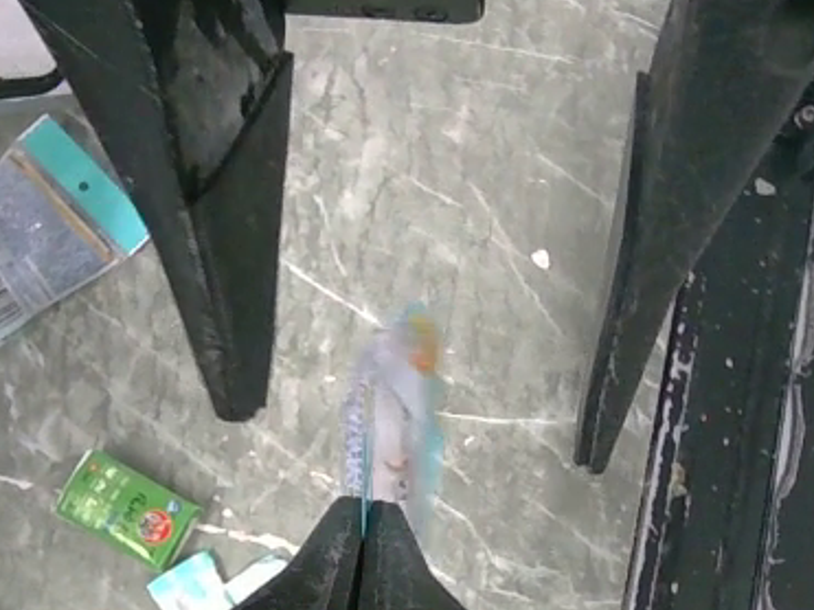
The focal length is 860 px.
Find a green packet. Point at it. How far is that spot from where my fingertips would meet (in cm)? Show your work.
Where the fingertips would meet: at (412, 529), depth ≈ 14.9 cm
Green packet: at (117, 503), depth ≈ 38.5 cm
Forward = object depth - fingertip depth = 38.5 - 14.9 = 23.6 cm
Right of the fingertips ≈ -13.1 cm
Down from the fingertips ≈ 1.9 cm
Straight-line distance = sqrt(forward^2 + right^2 + down^2) = sqrt(23.6^2 + (-13.1)^2 + 1.9^2) = 27.1 cm
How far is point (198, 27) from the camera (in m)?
0.120
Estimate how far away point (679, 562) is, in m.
0.417
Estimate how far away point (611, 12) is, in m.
0.475
